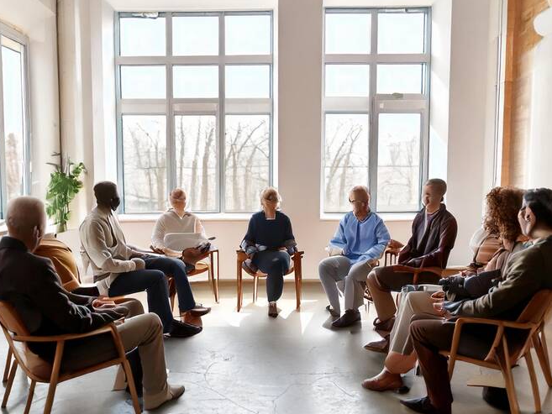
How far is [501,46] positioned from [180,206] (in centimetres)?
426

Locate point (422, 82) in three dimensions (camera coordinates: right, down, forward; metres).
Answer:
(2.13, -1.82, 6.31)

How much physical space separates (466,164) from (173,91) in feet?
13.8

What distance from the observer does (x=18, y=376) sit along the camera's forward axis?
279cm

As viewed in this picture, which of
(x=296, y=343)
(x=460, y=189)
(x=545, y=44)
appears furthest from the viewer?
(x=460, y=189)

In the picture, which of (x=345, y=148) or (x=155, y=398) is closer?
(x=155, y=398)

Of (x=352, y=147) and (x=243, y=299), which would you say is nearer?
(x=243, y=299)

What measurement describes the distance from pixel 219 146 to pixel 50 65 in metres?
2.43

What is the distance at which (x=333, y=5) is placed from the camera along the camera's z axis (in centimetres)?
602

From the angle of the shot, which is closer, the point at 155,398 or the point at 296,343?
the point at 155,398

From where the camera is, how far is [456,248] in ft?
18.8

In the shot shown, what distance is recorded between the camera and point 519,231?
259cm

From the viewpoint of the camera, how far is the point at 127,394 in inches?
102

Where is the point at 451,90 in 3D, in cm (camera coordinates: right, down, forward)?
(227, -151, 560)

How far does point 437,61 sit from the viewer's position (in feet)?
19.7

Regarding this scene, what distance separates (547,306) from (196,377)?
2.09 metres

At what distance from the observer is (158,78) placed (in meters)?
6.24

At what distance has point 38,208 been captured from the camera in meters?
2.00

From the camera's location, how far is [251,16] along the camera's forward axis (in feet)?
20.3

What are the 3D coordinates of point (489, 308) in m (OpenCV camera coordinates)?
(1.06, 0.50, 2.15)

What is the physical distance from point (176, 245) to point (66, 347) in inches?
98.6

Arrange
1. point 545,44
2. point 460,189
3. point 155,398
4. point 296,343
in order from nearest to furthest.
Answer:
point 155,398 < point 296,343 < point 545,44 < point 460,189

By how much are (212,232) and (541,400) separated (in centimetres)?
404
